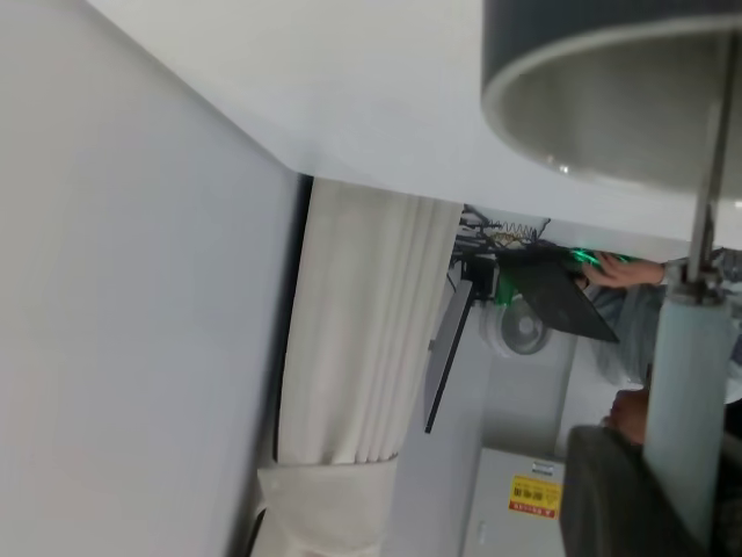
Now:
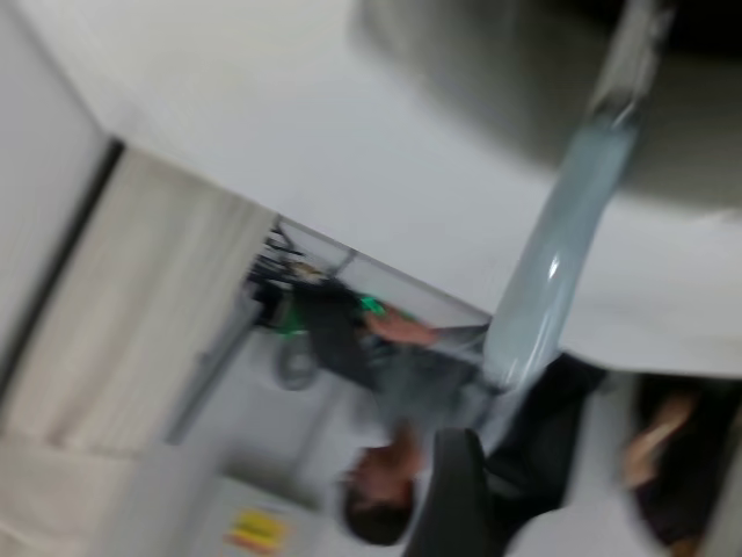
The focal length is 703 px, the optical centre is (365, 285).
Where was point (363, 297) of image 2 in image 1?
[573, 251]
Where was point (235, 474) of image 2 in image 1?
[495, 446]
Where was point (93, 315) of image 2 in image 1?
[327, 341]
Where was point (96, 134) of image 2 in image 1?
[285, 182]
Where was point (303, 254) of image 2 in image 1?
[499, 225]
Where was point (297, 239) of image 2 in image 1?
[489, 214]
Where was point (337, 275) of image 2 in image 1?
[540, 236]
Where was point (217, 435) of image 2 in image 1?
[466, 413]
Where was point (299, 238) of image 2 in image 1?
[490, 213]
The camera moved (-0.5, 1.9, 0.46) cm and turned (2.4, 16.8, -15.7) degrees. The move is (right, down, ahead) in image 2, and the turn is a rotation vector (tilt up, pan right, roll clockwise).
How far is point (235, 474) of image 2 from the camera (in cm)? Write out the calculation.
Match in image 1: (495, 446)
Lens distortion: small
Corrected for the turn = (495, 446) rotated by (-2.4, -16.8, 15.7) degrees = (237, 478)
Disparity in y = 478 − 474 = 4 px, too small to triangulate
Estimated depth ≈ 331.5 cm
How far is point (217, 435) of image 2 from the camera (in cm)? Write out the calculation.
Match in image 1: (466, 413)
Lens distortion: small
Corrected for the turn = (466, 413) rotated by (-2.4, -16.8, 15.7) degrees = (217, 439)
Disparity in y = 439 − 435 = 4 px, too small to triangulate
Estimated depth ≈ 331.7 cm
